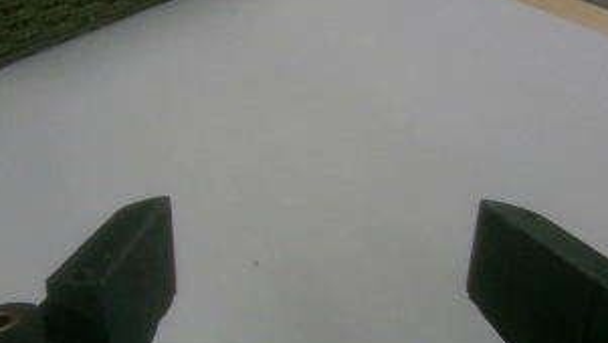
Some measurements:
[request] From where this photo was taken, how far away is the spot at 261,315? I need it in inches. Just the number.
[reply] 8.0
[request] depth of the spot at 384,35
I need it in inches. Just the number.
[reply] 14.7
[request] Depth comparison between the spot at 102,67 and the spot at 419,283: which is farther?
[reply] spot at 102,67
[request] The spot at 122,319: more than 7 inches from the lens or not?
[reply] no
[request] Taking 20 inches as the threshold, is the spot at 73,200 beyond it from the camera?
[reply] no
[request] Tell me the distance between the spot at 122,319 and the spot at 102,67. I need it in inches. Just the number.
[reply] 12.1
